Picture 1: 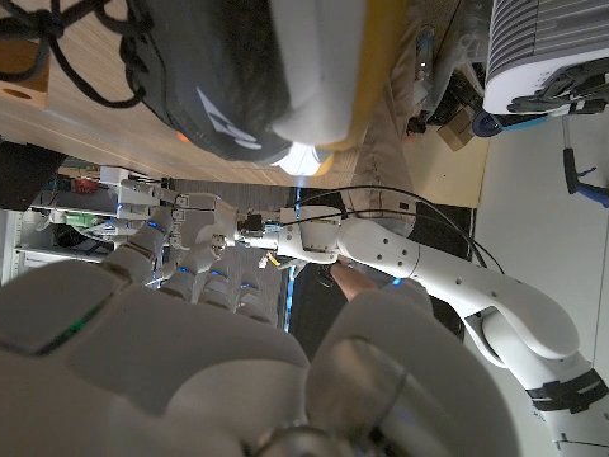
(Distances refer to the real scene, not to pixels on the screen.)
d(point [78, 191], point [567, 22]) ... 2.33m
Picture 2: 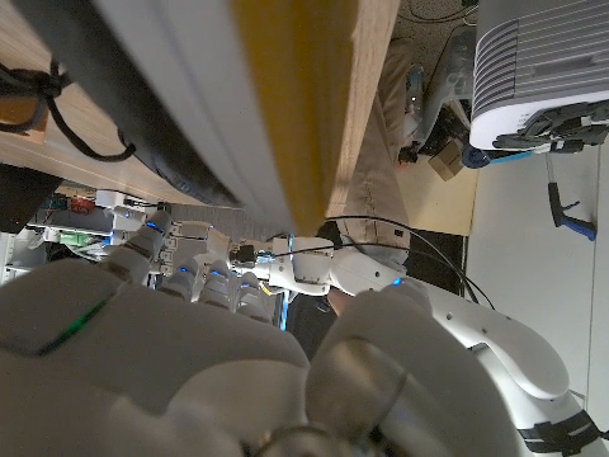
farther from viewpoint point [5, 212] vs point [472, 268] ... point [472, 268]
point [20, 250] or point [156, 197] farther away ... point [20, 250]
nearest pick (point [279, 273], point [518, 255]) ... point [279, 273]
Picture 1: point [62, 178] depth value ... 1.73m
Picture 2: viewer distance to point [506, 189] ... 1.45m
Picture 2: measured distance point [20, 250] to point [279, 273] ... 2.23m
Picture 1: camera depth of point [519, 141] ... 1.42m
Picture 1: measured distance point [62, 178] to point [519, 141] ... 2.63m
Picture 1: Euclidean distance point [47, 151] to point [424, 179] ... 1.68m
